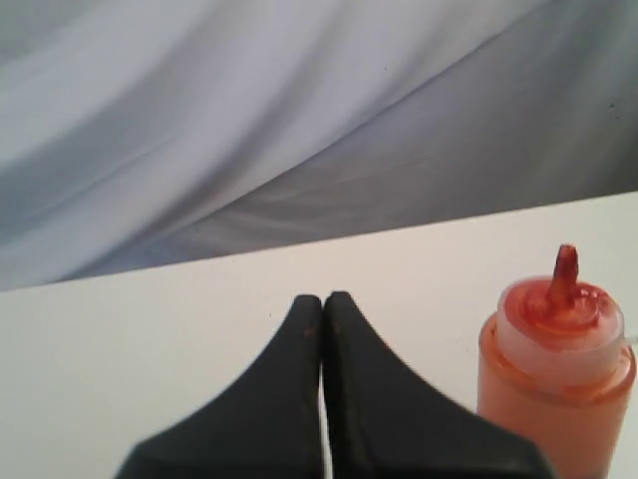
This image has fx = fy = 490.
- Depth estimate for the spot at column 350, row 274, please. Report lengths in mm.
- 568 millimeters
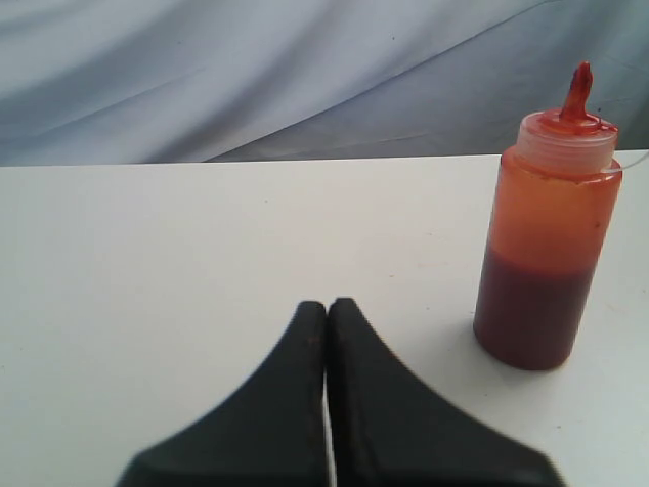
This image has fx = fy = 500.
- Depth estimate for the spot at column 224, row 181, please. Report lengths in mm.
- 648 millimeters
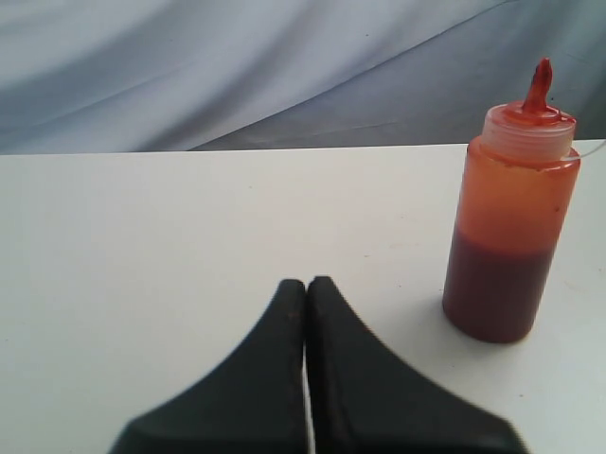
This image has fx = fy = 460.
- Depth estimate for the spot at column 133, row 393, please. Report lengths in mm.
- 333 millimeters
